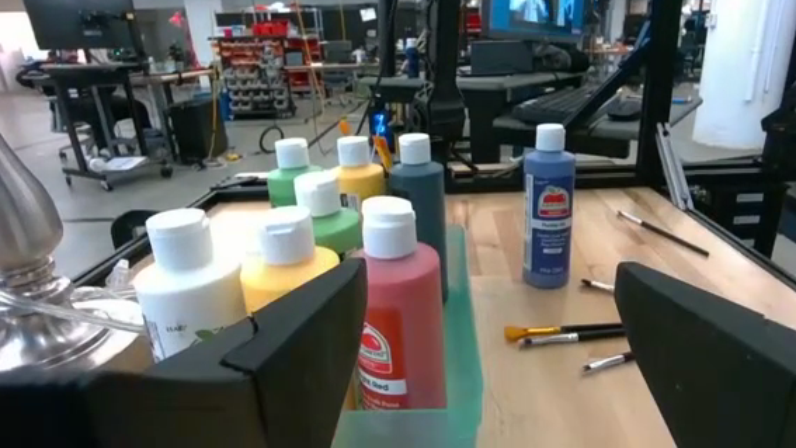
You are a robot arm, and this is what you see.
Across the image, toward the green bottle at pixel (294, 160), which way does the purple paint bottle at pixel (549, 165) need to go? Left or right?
Left.

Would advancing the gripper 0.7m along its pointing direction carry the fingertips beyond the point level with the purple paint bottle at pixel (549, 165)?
Yes.

